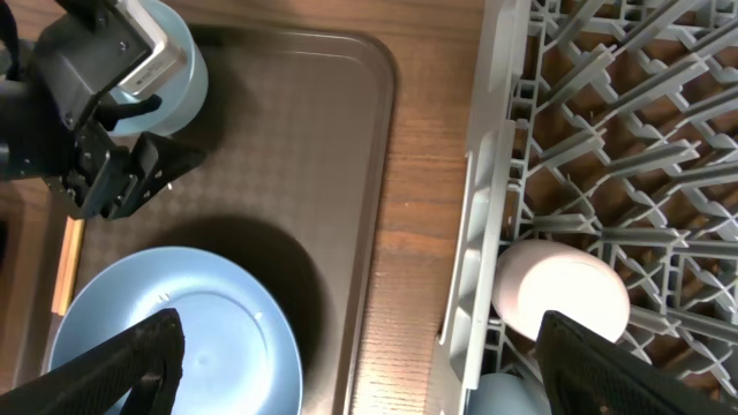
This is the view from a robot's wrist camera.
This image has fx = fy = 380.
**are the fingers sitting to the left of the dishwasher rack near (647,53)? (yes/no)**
yes

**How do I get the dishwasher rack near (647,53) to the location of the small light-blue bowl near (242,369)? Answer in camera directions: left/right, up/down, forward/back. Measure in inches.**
13.3 inches to the left, 10.5 inches down, 0.7 inches forward

